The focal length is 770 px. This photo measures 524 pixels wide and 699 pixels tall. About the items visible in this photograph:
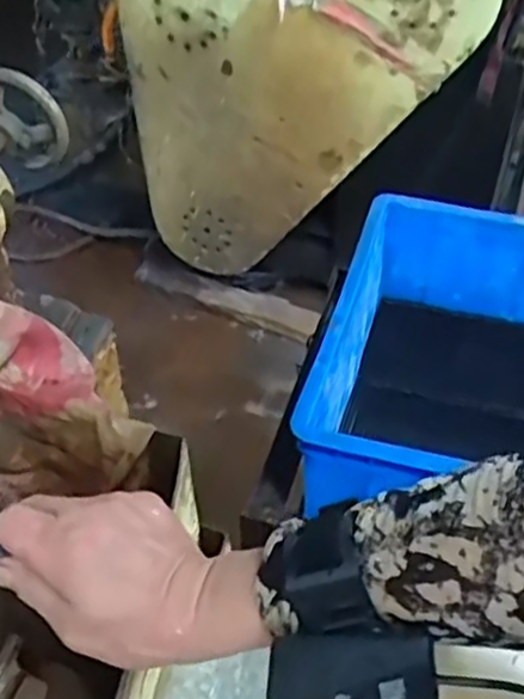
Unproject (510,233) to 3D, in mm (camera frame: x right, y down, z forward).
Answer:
(266, -124, 812)

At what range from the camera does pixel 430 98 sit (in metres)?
1.256

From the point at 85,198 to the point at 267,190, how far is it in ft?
2.827

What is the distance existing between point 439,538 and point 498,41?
1.128m

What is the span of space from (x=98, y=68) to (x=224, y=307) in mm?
766

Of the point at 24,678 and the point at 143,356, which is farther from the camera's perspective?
the point at 143,356

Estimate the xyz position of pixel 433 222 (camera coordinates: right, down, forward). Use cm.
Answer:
(19.0, -14.0, 83.8)

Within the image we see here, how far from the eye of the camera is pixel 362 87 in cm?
121.6

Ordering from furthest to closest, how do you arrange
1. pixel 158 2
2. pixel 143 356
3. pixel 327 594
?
1. pixel 143 356
2. pixel 158 2
3. pixel 327 594

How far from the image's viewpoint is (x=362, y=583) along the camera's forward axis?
35.0 cm

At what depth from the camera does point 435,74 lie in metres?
1.179

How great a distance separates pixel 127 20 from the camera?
130.7 cm

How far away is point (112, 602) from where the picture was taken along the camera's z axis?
37.5 centimetres

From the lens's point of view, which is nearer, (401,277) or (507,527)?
(507,527)

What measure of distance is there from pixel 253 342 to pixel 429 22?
85.3cm

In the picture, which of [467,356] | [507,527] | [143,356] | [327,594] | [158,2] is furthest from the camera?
[143,356]

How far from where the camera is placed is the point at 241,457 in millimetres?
1653

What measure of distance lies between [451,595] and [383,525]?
0.042 metres

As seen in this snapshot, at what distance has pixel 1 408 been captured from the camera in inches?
21.01

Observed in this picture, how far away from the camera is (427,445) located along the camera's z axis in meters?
0.799

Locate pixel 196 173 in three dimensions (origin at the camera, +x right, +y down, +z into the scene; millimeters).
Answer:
(-126, -338, 1471)

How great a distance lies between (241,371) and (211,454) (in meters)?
0.202

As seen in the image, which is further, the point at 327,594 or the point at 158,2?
the point at 158,2
